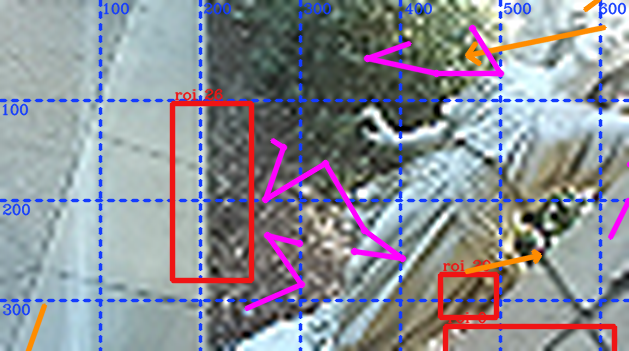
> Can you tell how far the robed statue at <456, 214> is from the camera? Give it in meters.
Roughly 1.03 metres
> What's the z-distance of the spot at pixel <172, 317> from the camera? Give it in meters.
Roughly 1.62 metres
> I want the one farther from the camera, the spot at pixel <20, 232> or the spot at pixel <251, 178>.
The spot at pixel <251, 178>
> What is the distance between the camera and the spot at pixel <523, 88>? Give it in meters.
Roughly 1.01 metres
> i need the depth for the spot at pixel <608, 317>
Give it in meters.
Roughly 0.56 metres
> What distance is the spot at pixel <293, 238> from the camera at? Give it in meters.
Roughly 2.08 metres
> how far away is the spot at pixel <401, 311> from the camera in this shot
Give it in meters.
Roughly 1.13 metres
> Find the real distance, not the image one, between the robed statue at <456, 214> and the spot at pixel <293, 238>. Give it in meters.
Roughly 1.12 metres
